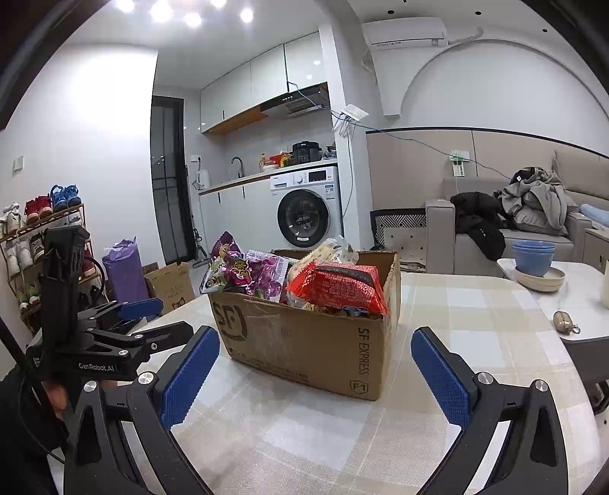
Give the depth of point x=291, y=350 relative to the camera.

Approx. 0.26 m

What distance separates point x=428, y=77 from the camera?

Approx. 1.95 m

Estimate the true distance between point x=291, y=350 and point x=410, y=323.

Approx. 0.26 m

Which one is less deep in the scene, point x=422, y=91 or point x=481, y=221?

Point x=481, y=221

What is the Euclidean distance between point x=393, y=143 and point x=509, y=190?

Approx. 1.47 m

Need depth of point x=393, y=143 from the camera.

Approx. 2.44 m

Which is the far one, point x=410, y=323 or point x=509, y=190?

Point x=509, y=190

